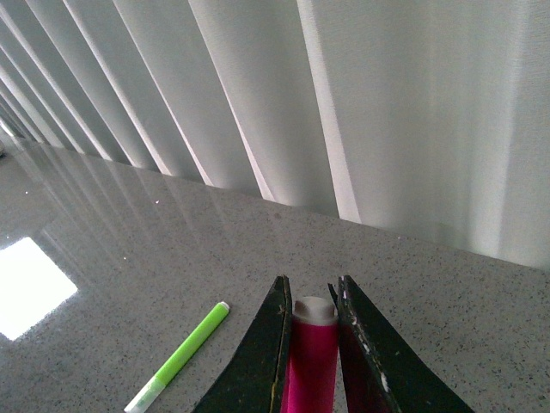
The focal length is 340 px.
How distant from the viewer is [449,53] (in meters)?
0.298

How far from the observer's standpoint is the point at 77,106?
0.846 m

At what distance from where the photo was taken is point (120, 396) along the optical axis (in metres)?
0.341

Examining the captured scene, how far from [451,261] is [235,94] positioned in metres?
0.318

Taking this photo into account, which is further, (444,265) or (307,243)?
(307,243)

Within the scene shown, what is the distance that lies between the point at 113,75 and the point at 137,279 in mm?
366

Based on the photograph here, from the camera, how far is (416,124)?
353 mm

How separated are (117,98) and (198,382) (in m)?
0.588

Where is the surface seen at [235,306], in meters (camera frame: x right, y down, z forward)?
(-0.045, 0.109, 0.388)

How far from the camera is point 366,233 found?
42.1 cm

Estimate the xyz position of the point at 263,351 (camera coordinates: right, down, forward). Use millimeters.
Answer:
(-2, 28, 68)

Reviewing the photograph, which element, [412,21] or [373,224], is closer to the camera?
[412,21]

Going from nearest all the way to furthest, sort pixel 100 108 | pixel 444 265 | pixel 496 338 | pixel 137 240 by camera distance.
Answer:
pixel 496 338 → pixel 444 265 → pixel 137 240 → pixel 100 108

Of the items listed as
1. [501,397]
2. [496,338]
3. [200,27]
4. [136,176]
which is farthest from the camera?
[136,176]

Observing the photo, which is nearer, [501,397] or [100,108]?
[501,397]

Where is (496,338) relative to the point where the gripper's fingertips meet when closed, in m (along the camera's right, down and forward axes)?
(0.173, 0.082, 0.177)

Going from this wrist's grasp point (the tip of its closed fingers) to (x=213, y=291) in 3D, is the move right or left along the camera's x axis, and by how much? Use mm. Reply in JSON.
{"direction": "left", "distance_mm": 84}

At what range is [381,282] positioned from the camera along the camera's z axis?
1.169 ft

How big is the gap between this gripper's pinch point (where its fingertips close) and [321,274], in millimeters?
297

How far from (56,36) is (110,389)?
2.096ft

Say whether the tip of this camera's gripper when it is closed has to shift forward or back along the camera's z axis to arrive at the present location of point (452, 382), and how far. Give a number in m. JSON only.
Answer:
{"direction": "forward", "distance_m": 0.161}

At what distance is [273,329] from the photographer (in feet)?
0.245

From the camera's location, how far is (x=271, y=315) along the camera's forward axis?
0.079m

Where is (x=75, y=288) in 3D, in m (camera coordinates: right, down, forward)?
(-0.306, 0.119, 0.519)

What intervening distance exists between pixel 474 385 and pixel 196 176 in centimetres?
56.9

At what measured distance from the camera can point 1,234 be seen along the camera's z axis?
0.793m

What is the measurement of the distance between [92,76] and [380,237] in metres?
0.635
